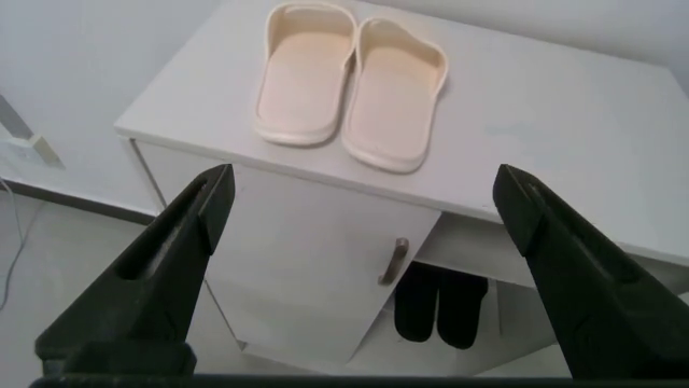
**Question:** Is point (18, 310) nearer the camera than point (310, 359), or is it the reverse?
**Answer:** Of point (310, 359) and point (18, 310), the one nearer the lens is point (310, 359).

**Question:** Is point (59, 303) nearer the camera than point (447, 369), or is it the reverse?
**Answer:** Of point (447, 369) and point (59, 303), the one nearer the lens is point (447, 369).

**Question:** the camera and point (19, 287) more than 60in apart?
**Answer:** no

**Question:** What's the 3D distance point (59, 303) to point (310, 359)?
**Answer:** In the real scene, point (59, 303) and point (310, 359) are separated by 23.5in, point to point.

**Question:** How far is point (18, 310) located from point (447, 369)?
**Answer:** The direct distance between point (18, 310) and point (447, 369) works out to 36.7in.

